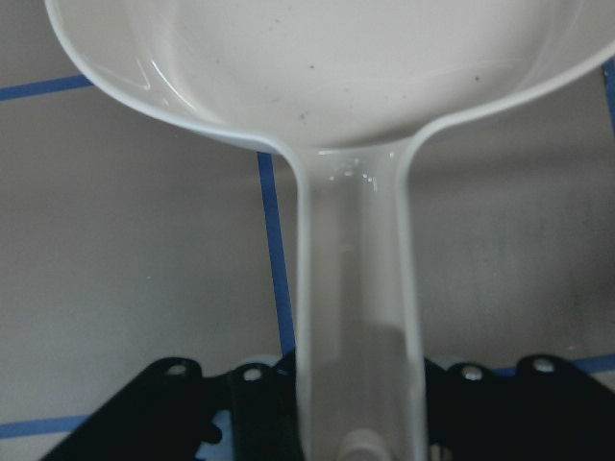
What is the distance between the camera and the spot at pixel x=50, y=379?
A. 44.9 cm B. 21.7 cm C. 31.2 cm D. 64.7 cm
C
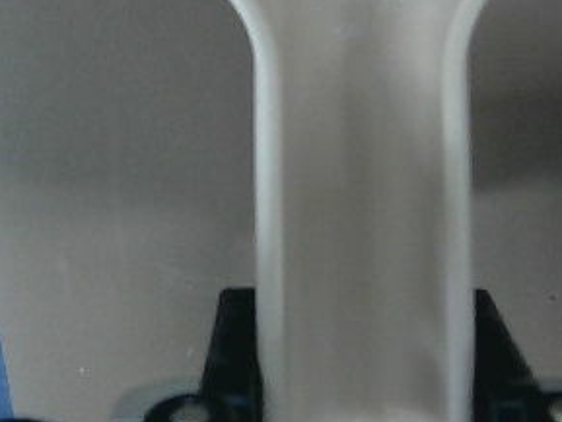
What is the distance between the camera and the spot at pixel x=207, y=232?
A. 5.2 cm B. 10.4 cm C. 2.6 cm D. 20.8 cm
D
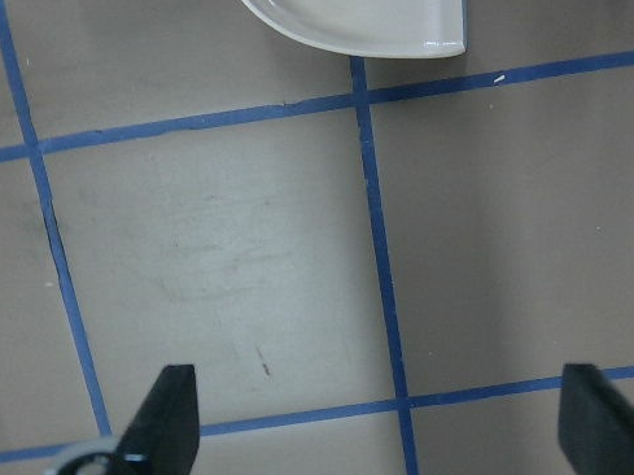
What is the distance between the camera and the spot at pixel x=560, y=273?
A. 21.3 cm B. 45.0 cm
B
